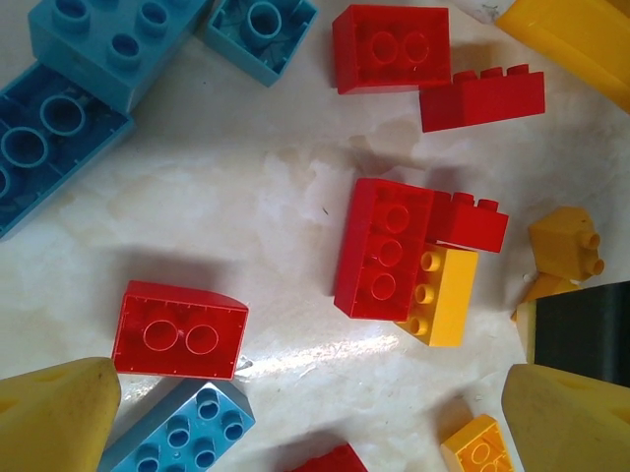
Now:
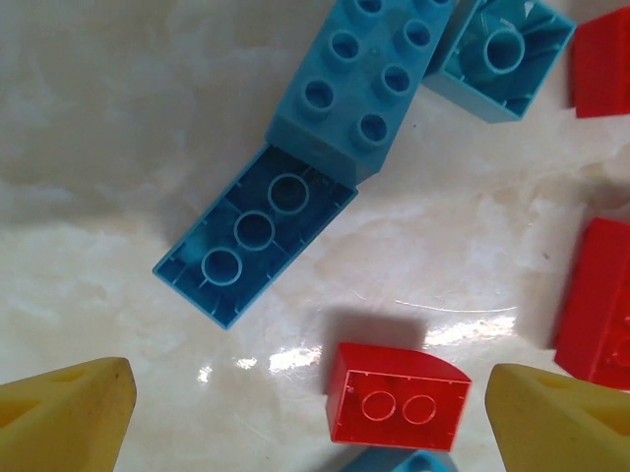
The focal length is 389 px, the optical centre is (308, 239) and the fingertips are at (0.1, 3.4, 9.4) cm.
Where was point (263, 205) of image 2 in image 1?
[36, 124]
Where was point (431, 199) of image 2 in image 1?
[221, 150]
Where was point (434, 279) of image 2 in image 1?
[226, 226]
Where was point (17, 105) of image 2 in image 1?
out of view
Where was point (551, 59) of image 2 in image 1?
[302, 32]
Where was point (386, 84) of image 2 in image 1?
[142, 13]
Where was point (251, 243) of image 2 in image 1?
[21, 159]
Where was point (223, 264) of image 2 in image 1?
out of view
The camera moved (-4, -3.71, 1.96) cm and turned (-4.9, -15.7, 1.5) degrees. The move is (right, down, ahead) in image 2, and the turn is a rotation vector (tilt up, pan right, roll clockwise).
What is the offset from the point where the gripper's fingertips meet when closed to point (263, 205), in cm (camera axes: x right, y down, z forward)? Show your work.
Same point in image 1: (36, 124)
Lens distortion: small
With the camera's turn undone = (36, 124) rotated by (4.9, 15.7, -1.5) degrees = (165, 110)
Parallax in x = 165 - 263 = -98 px
Pixels from centre = 165 - 308 = -143 px
Depth = (focal length * move right - pixels from centre * move ahead) / parallax = (389 * (-4) - (-143) * 1.96) / (-98) = (-1556 - (-280.28)) / (-98) = -1275.72 / (-98) = 13.0 cm
Right of the camera = (x - centre x) * depth / focal length = (263 - 308) * 13.0 / 389 = -1.5 cm
Down from the camera = (y - centre y) * depth / focal length = (205 - 239) * 13.0 / 389 = -1.1 cm
Offset = (right, down, depth) - fingertips = (-1.5, -1.1, 13.0) - (0.1, 3.4, 9.4) = (-1.6, -4.5, 3.6) cm
Would closing now pinch that exact spot? no
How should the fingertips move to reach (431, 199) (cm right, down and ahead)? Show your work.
Same point in image 1: (221, 150)
Lens distortion: small
With the camera's turn undone = (221, 150) rotated by (4.9, 15.7, -1.5) degrees = (326, 118)
Parallax in x = 326 - 431 = -105 px
Pixels from centre = 326 - 308 = 18 px
Depth = (focal length * move right - pixels from centre * move ahead) / parallax = (389 * (-4) - 18 * 1.96) / (-105) = (-1556 - 35.28) / (-105) = -1591.28 / (-105) = 15.2 cm
Right of the camera = (x - centre x) * depth / focal length = (431 - 308) * 15.2 / 389 = 4.8 cm
Down from the camera = (y - centre y) * depth / focal length = (199 - 239) * 15.2 / 389 = -1.6 cm
Offset = (right, down, depth) - fingertips = (4.8, -1.6, 15.2) - (0.1, 3.4, 9.4) = (4.7, -5.0, 5.8) cm
Would closing now pinch that exact spot? no
